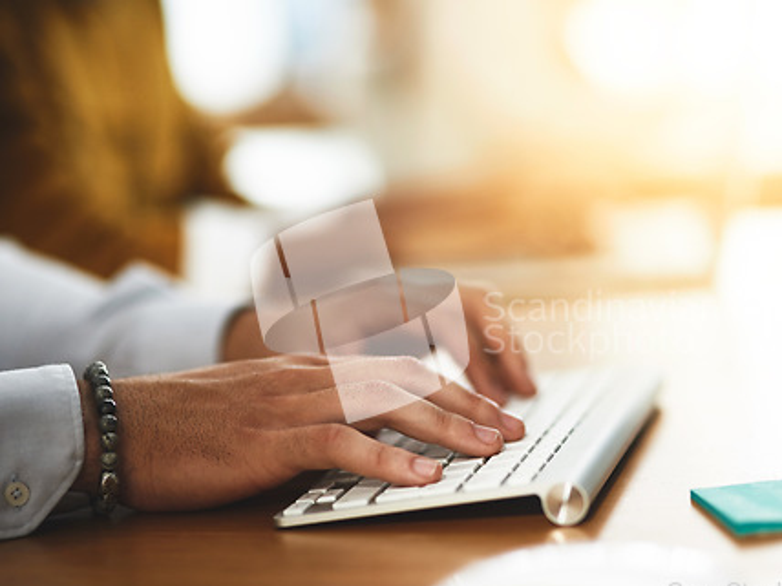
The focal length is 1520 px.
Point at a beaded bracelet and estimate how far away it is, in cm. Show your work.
Position in the image: (106, 437)
Edges: (101, 362), (108, 513)
Size in pixels = √((108 − 101)² + (513 − 362)²) = 151 px
Real size ≈ 7.2 cm
Depth = focal length × real size / size in pixels = 1520 × 7.2 / 151 = 72.5 cm
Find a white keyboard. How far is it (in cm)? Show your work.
Position in the image: (523, 466)
Edges: (278, 524), (651, 411)
Size in pixels = √((651 − 278)² + (524 − 411)²) = 390 px
Real size ≈ 18.0 cm
Depth = focal length × real size / size in pixels = 1520 × 18.0 / 390 = 70.2 cm
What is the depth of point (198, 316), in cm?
98.9
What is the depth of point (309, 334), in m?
0.889
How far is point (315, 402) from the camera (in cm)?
72.5
